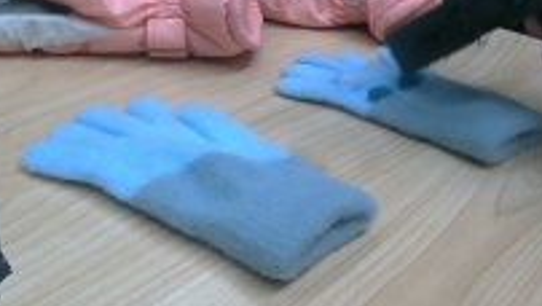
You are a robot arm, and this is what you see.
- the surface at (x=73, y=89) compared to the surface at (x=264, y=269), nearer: the surface at (x=264, y=269)
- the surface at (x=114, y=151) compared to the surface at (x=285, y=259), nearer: the surface at (x=285, y=259)
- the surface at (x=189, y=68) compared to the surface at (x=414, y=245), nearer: the surface at (x=414, y=245)
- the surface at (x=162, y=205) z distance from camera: 20 centimeters
